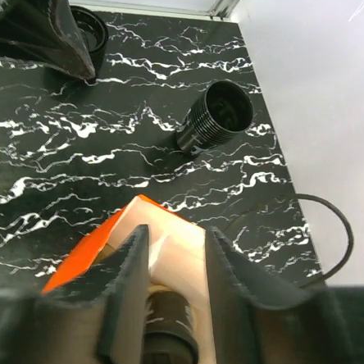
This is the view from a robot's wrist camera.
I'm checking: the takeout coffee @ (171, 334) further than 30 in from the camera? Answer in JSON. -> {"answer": false}
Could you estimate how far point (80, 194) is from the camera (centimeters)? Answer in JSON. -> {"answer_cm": 49.8}
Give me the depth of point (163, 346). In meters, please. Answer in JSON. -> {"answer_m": 0.361}
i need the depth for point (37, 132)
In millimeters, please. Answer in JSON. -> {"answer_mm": 498}
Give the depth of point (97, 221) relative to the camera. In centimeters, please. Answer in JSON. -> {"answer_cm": 49.8}
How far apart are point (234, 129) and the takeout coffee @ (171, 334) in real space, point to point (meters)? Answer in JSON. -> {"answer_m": 0.329}
